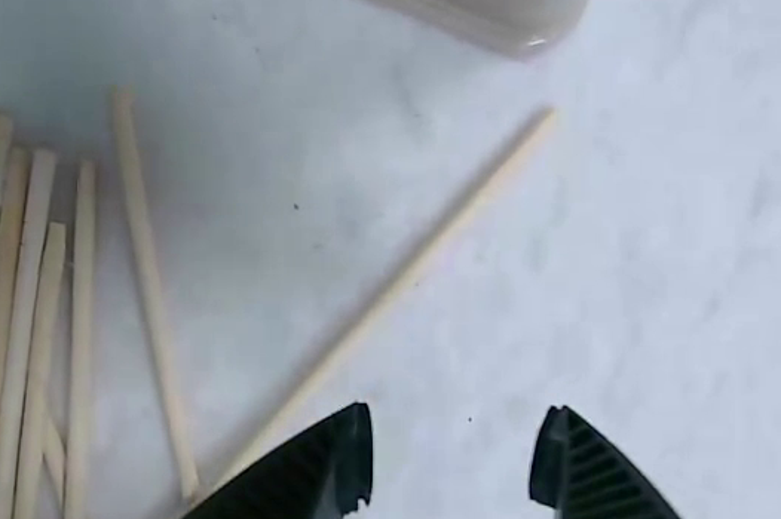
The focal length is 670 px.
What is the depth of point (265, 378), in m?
0.194
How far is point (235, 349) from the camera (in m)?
0.194
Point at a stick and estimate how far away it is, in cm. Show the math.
Pixel: (129, 163)
Edge pixels: (117, 89), (189, 498)
Apparent size = √((189 − 117)² + (498 − 89)²) = 415 px
Real size ≈ 11.7 cm
Distance from the camera = focal length × real size / apparent size = 670 × 11.7 / 415 = 18.9 cm
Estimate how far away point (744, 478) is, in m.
0.196
